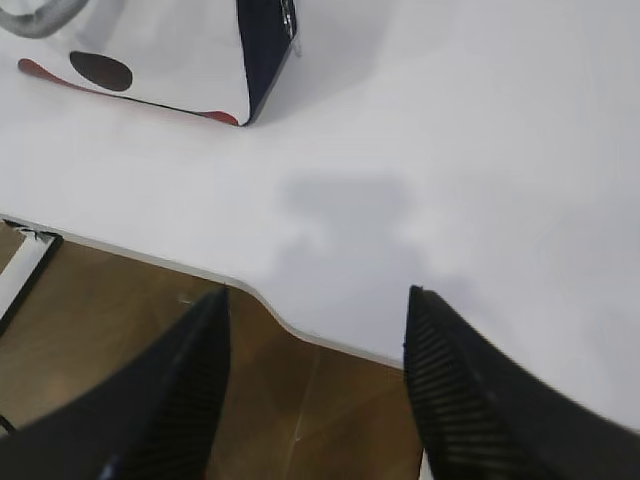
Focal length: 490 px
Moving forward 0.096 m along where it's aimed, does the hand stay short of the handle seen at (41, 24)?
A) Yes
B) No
A
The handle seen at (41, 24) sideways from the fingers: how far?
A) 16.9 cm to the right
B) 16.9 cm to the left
B
